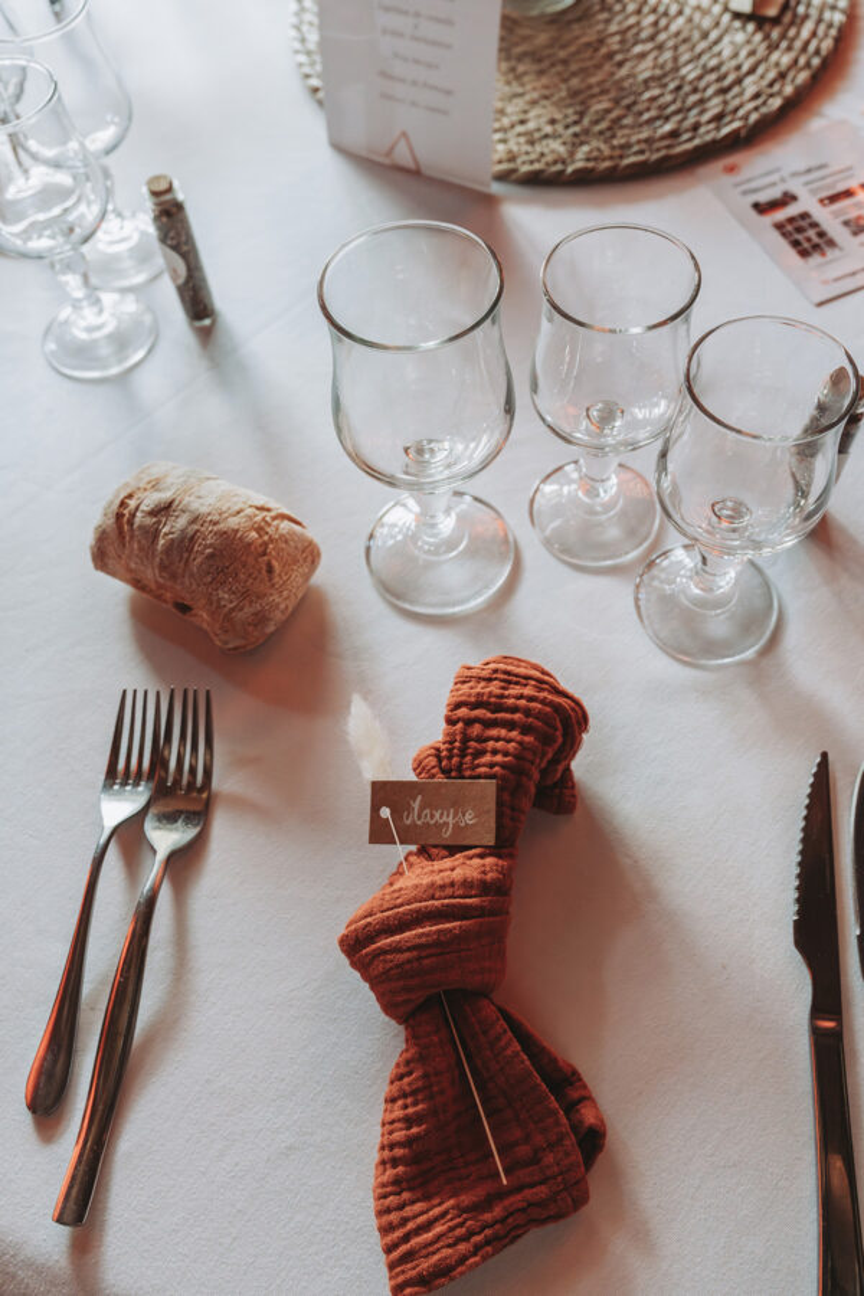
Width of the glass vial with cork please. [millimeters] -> 16 millimeters
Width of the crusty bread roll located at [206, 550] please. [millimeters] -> 55 millimeters
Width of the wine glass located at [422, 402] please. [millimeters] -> 70 millimeters
